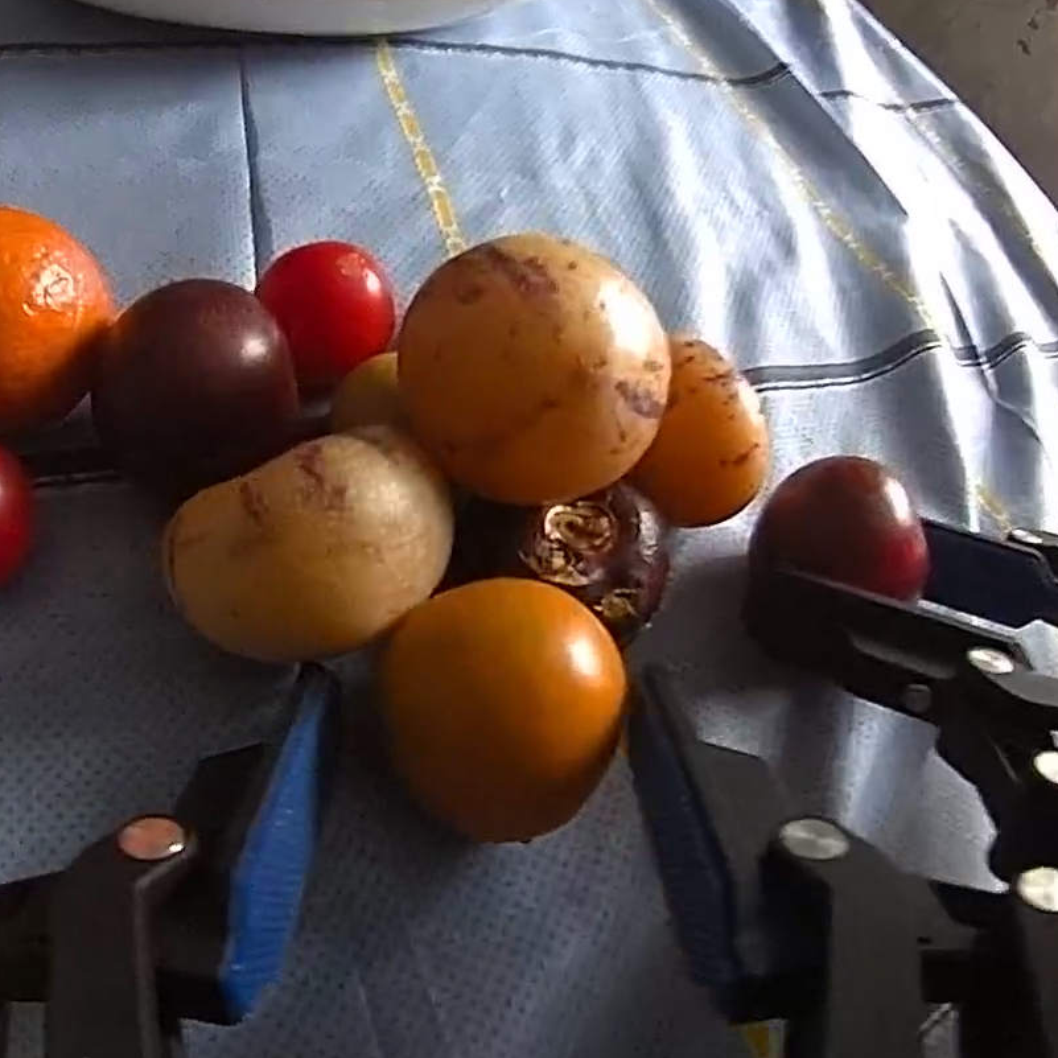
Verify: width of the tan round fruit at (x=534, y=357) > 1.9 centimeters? yes
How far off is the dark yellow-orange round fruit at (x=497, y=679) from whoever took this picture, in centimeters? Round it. Close to 11 centimeters.
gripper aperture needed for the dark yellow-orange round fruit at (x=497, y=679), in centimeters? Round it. 3 centimeters wide.
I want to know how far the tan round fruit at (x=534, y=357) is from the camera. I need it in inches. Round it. About 5 inches from the camera.
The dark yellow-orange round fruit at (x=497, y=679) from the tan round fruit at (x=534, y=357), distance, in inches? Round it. Roughly 2 inches in a straight line.
